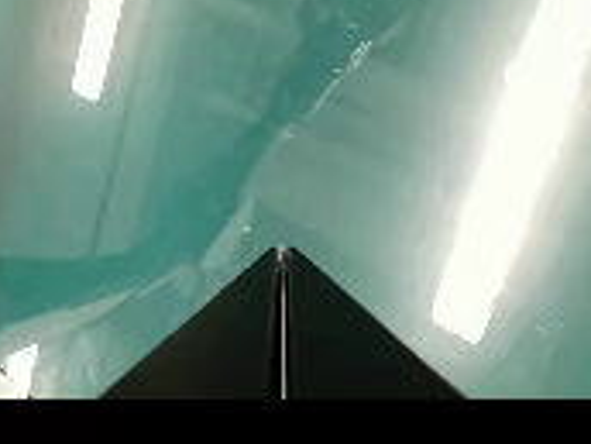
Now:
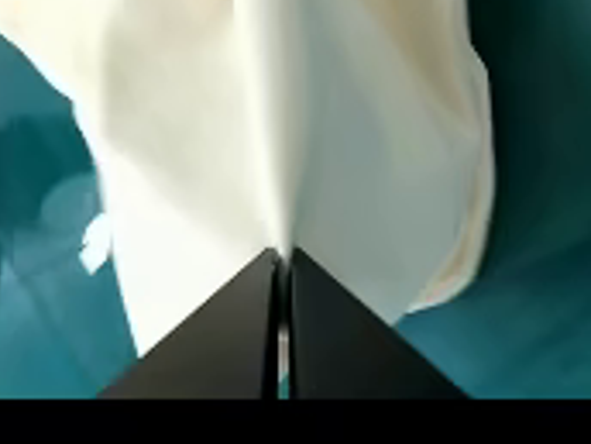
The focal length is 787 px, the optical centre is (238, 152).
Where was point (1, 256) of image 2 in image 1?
out of view
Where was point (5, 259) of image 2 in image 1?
out of view
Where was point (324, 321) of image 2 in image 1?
on the gripper
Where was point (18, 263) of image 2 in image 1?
out of view
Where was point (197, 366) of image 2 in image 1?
on the gripper
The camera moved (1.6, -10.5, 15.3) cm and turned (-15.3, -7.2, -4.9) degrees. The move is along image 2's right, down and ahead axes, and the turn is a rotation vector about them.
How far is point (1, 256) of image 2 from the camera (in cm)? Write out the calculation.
Same point in image 1: out of view, so can't triangulate
Depth ≈ 55.2 cm
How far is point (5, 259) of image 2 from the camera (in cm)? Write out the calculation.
Same point in image 1: out of view, so can't triangulate
Depth ≈ 54.9 cm
